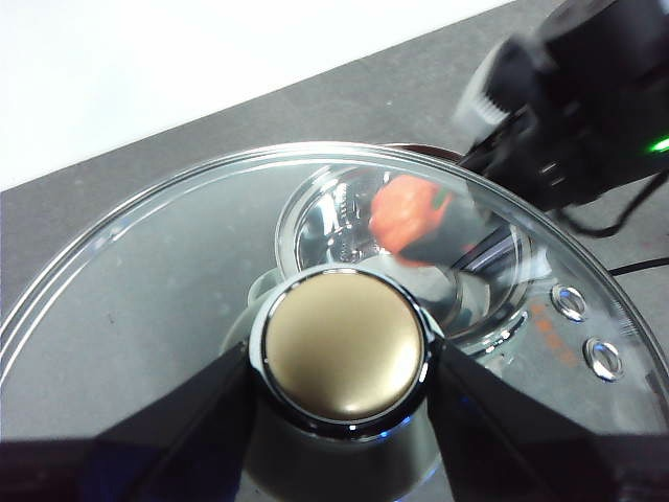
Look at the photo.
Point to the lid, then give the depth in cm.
(315,315), 11.0 centimetres
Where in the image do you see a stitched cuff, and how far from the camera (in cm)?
I don't see a stitched cuff.
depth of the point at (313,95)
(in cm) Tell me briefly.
Close to 77.3 centimetres.
